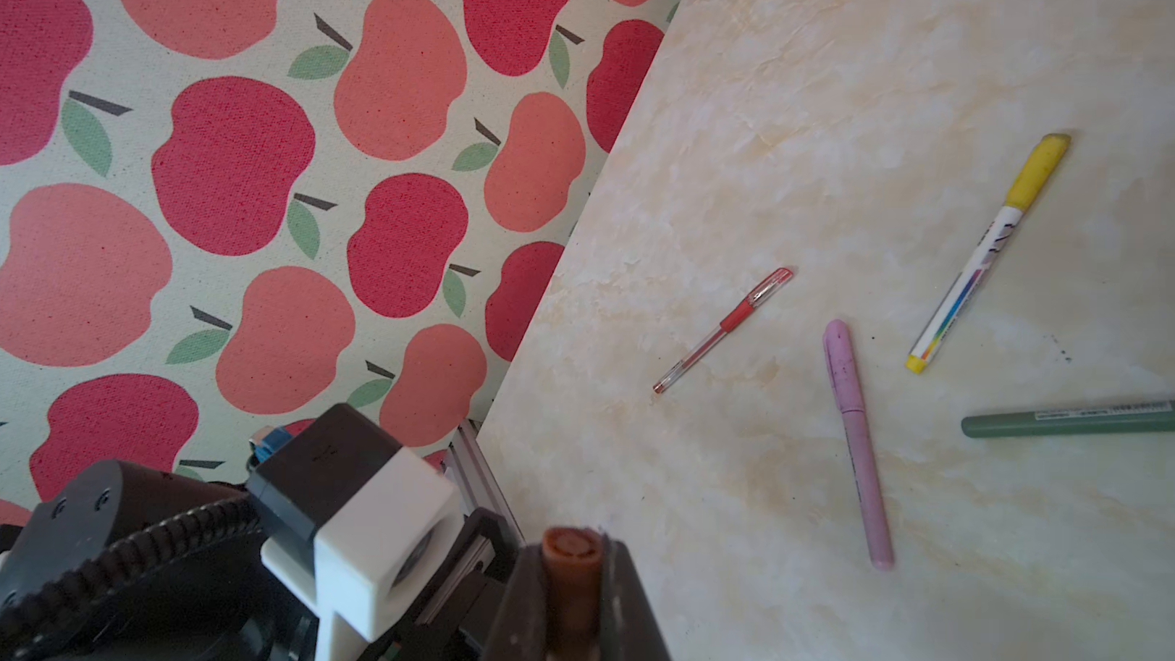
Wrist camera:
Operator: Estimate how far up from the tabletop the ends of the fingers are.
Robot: 0.26 m.
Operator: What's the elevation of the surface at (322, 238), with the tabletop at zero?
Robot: 0.28 m.
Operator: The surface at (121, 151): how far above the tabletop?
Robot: 0.47 m.
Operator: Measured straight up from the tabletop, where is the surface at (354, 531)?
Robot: 0.28 m.
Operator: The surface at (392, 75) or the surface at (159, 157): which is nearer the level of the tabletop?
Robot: The surface at (392, 75).
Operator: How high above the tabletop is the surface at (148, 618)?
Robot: 0.31 m.
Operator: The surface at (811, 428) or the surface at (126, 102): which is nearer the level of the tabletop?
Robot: The surface at (811, 428).
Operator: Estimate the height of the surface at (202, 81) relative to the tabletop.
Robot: 0.44 m.
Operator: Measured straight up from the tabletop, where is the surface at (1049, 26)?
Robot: 0.00 m.
